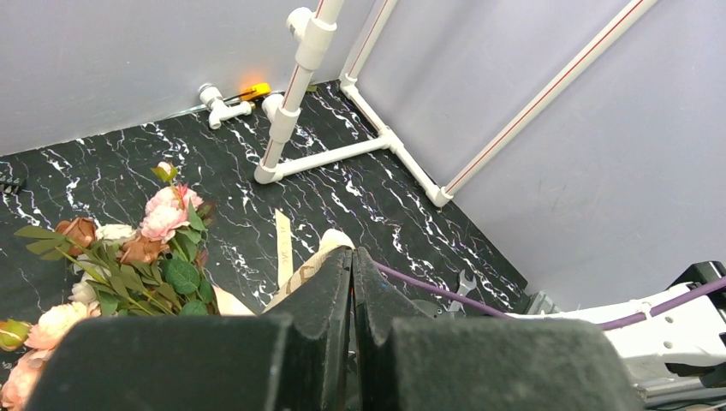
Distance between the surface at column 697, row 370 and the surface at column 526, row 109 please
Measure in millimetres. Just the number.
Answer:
488
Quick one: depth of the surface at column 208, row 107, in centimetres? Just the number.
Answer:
71.1
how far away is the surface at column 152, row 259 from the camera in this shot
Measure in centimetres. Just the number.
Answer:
44.2
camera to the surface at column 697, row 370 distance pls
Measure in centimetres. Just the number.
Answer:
34.2
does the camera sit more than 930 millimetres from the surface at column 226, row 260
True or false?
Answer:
False.
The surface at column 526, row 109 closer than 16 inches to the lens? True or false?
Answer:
False.
